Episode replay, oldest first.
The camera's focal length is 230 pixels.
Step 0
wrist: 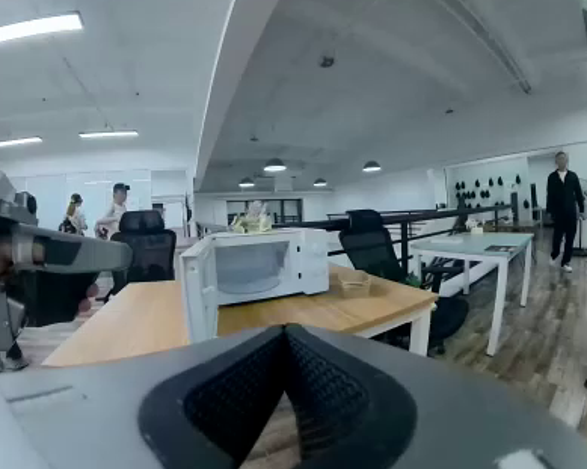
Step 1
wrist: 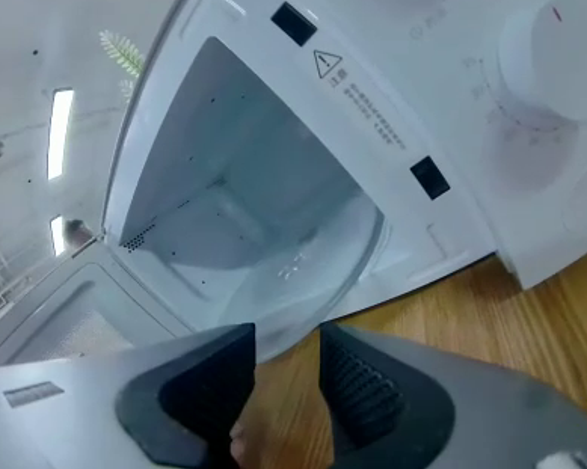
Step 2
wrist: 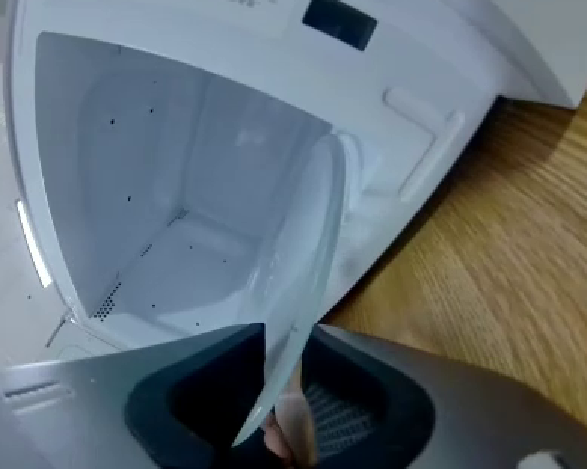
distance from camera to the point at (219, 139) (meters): 0.32
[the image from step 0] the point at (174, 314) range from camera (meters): 0.78
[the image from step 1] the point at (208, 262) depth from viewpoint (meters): 0.36
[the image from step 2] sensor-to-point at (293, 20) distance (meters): 0.05
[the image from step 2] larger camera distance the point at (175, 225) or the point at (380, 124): point at (175, 225)
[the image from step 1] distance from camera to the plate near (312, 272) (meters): 0.24
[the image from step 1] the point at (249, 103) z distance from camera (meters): 0.28
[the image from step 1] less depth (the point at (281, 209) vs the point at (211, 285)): point at (211, 285)
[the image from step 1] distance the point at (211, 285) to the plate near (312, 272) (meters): 0.19
